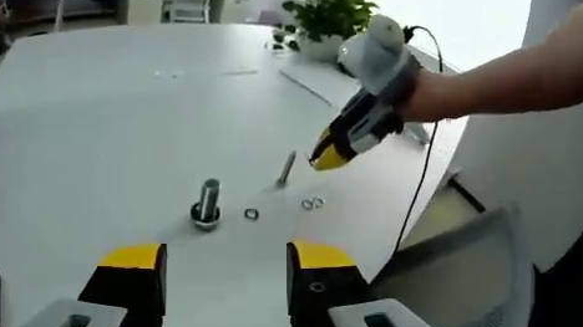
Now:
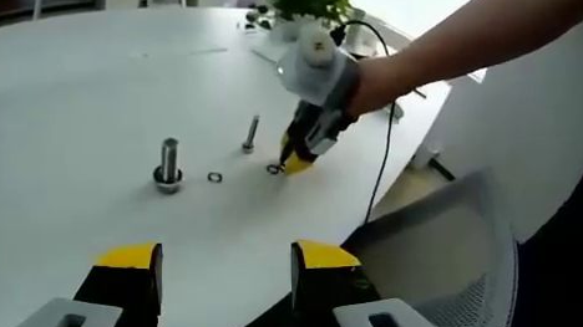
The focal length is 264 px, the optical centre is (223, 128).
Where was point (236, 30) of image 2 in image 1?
[264, 50]
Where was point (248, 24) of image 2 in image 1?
[276, 44]
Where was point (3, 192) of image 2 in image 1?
[29, 222]
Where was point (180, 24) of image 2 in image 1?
[206, 42]
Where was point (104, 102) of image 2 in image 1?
[134, 128]
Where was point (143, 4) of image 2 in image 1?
[166, 16]
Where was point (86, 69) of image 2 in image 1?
[114, 89]
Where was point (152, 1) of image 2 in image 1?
[175, 14]
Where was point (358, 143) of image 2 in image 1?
[388, 171]
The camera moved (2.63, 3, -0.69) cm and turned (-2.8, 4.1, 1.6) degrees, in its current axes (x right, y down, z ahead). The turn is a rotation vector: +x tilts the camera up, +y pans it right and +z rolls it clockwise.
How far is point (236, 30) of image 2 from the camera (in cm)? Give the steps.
Same point in image 1: (264, 50)
Lens distortion: small
Without the rotation = (264, 50) rotated by (2.8, -4.1, -1.6) degrees = (243, 36)
Shift in x = 243 - 236 = 7 px, too small to triangulate
Depth: about 97.7 cm
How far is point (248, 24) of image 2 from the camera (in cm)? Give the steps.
Same point in image 1: (276, 44)
Lens distortion: too large to triangulate
Depth: about 91.2 cm
